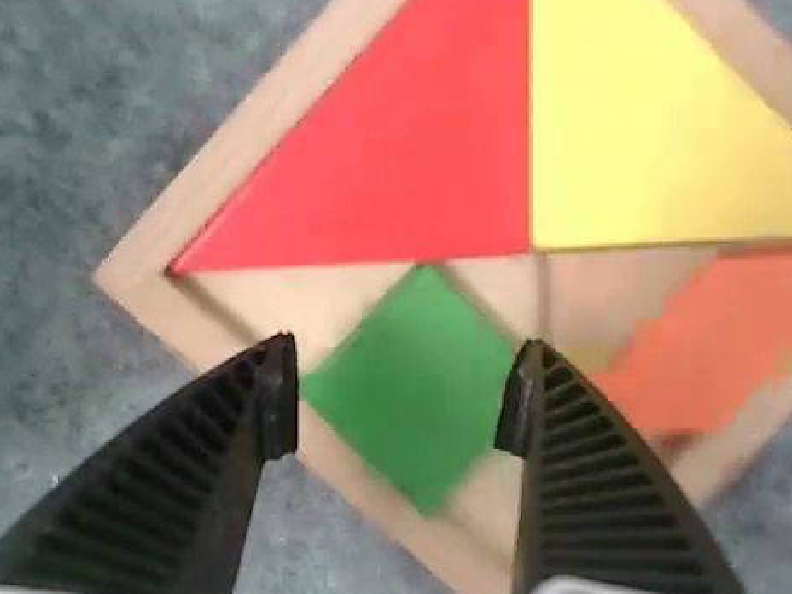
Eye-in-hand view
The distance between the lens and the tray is 149 millimetres.
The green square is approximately 38 millimetres in width.
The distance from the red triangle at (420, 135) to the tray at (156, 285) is 58 millimetres.
